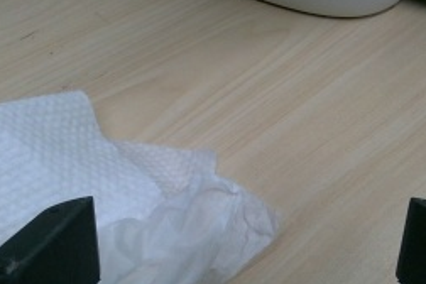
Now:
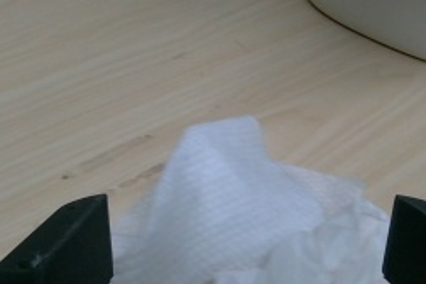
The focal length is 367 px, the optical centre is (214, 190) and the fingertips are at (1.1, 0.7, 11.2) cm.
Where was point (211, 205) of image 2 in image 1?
[4, 201]
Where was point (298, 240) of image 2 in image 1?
[114, 231]
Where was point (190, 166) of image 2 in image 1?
out of view
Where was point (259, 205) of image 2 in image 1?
[71, 193]
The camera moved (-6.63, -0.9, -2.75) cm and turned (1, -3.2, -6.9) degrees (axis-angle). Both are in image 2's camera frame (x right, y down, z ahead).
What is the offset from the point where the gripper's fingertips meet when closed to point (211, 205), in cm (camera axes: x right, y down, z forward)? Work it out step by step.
In image 1: (4, 201)
Lens distortion: small
Without the rotation = (4, 201) rotated by (-1, 3.2, 6.9) degrees = (30, 184)
Parallax in x = 30 - 211 = -181 px
Pixels from centre = 30 - 214 = -184 px
Depth = (focal length * move right - pixels from centre * move ahead) / parallax = (367 * (-6.63) - (-184) * (-2.75)) / (-181) = (-2433.21 - 506) / (-181) = -2939.21 / (-181) = 16.2 cm
Right of the camera = (x - centre x) * depth / focal length = (211 - 214) * 16.2 / 367 = -0.1 cm
Down from the camera = (y - centre y) * depth / focal length = (205 - 190) * 16.2 / 367 = 0.7 cm
Offset = (right, down, depth) - fingertips = (-0.1, 0.7, 16.2) - (1.1, 0.7, 11.2) = (-1.2, 0.0, 5.0) cm
Would closing now pinch that exact spot? no
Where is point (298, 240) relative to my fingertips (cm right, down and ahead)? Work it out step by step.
In image 1: (114, 231)
Lens distortion: small
Without the rotation = (114, 231) rotated by (-1, 3.2, 6.9) degrees = (131, 226)
Parallax in x = 131 - 298 = -167 px
Pixels from centre = 131 - 214 = -83 px
Depth = (focal length * move right - pixels from centre * move ahead) / parallax = (367 * (-6.63) - (-83) * (-2.75)) / (-167) = (-2433.21 - 228.25) / (-167) = -2661.46 / (-167) = 15.9 cm
Right of the camera = (x - centre x) * depth / focal length = (298 - 214) * 15.9 / 367 = 3.6 cm
Down from the camera = (y - centre y) * depth / focal length = (240 - 190) * 15.9 / 367 = 2.2 cm
Offset = (right, down, depth) - fingertips = (3.6, 2.2, 15.9) - (1.1, 0.7, 11.2) = (2.5, 1.5, 4.7) cm
Would closing now pinch that exact spot? no
